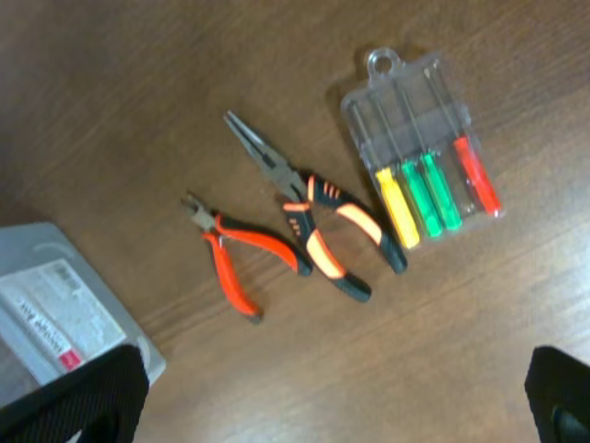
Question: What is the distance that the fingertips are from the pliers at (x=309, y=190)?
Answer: 7.6 in

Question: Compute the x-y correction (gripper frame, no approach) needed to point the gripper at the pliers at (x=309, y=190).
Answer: left 0.7 in, then down 1.0 in

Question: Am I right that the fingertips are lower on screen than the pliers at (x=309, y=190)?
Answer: yes

